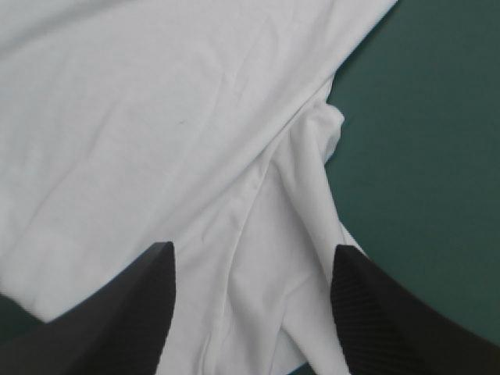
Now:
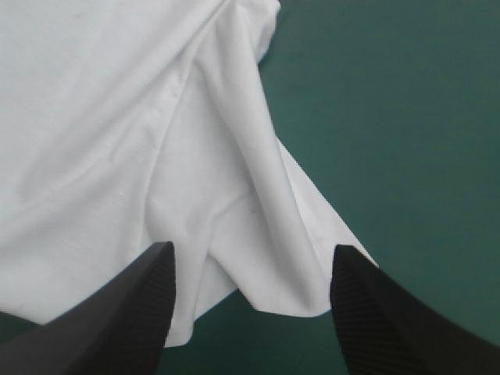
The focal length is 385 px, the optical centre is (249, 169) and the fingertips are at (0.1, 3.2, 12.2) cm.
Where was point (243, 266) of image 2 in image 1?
[312, 342]
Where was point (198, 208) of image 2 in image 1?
[273, 285]
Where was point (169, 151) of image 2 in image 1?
[249, 234]
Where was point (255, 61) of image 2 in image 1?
[322, 163]
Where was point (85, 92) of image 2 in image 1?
[184, 182]
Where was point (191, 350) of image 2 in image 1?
out of view
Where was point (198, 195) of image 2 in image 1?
[273, 273]
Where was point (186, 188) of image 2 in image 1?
[263, 266]
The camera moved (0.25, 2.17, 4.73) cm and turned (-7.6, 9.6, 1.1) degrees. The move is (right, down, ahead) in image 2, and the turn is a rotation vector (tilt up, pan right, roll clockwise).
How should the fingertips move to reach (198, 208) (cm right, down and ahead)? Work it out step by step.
Same point in image 1: (273, 285)
Lens distortion: small
Without the rotation = (273, 285) rotated by (7.6, -9.6, -1.1) degrees = (210, 231)
Disparity in y = 231 - 208 = 23 px
Pixels from centre = 231 - 169 = 62 px
Depth = (focal length * move down - pixels from centre * move ahead) / disparity = (385 * 2.17 - 62 * 4.73) / 23 = (835.45 - 293.26) / 23 = 542.19 / 23 = 23.6 cm
Right of the camera = (x - centre x) * depth / focal length = (198 - 249) * 23.6 / 385 = -3.1 cm
Down from the camera = (y - centre y) * depth / focal length = (208 - 169) * 23.6 / 385 = 2.4 cm
Offset = (right, down, depth) - fingertips = (-3.1, 2.4, 23.6) - (0.1, 3.2, 12.2) = (-3.2, -0.8, 11.4) cm
Would the fingertips close on that exact spot? no
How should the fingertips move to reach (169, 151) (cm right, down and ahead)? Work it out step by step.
Same point in image 1: (249, 234)
Lens distortion: small
Without the rotation = (249, 234) rotated by (7.6, -9.6, -1.1) degrees = (185, 183)
Disparity in y = 183 - 151 = 32 px
Pixels from centre = 183 - 169 = 14 px
Depth = (focal length * move down - pixels from centre * move ahead) / disparity = (385 * 2.17 - 14 * 4.73) / 32 = (835.45 - 66.22) / 32 = 769.23 / 32 = 24.0 cm
Right of the camera = (x - centre x) * depth / focal length = (169 - 249) * 24.0 / 385 = -5.0 cm
Down from the camera = (y - centre y) * depth / focal length = (151 - 169) * 24.0 / 385 = -1.1 cm
Offset = (right, down, depth) - fingertips = (-5.0, -1.1, 24.0) - (0.1, 3.2, 12.2) = (-5.1, -4.3, 11.8) cm
Would the fingertips close on that exact spot? no
